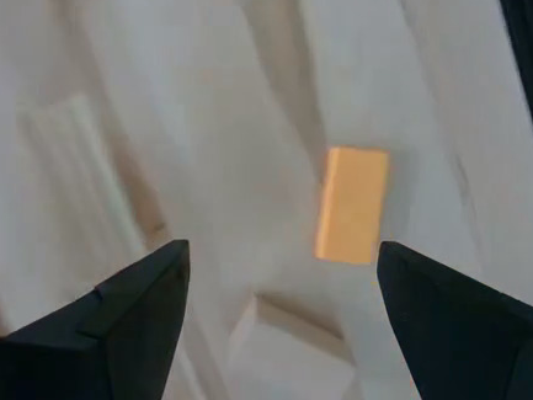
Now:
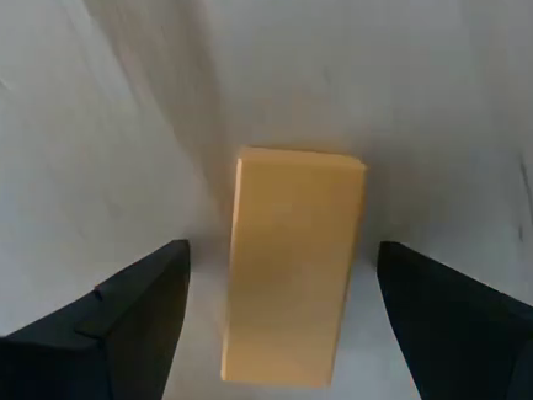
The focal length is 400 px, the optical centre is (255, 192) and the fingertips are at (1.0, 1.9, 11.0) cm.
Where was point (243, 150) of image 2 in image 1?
[333, 146]
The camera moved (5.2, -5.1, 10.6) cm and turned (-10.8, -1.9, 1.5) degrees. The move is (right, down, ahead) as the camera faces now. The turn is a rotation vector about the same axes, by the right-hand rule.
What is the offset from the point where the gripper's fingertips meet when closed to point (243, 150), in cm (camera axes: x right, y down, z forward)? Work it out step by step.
Match in image 1: (333, 146)
Lens distortion: small
Corrected for the turn = (333, 146) rotated by (10.8, 1.9, -1.5) degrees = (348, 64)
Disparity in x = 348 - 243 = 105 px
Pixels from centre = 348 - 255 = 93 px
Depth = (focal length * move right - pixels from centre * move ahead) / disparity = (400 * 5.2 - 93 * 10.6) / 105 = (2080 - 985.8) / 105 = 1094.2 / 105 = 10.4 cm
Right of the camera = (x - centre x) * depth / focal length = (243 - 255) * 10.4 / 400 = -0.3 cm
Down from the camera = (y - centre y) * depth / focal length = (150 - 192) * 10.4 / 400 = -1.1 cm
Offset = (right, down, depth) - fingertips = (-0.3, -1.1, 10.4) - (1.0, 1.9, 11.0) = (-1.3, -3.0, -0.6) cm
Would the fingertips close on that exact spot? no
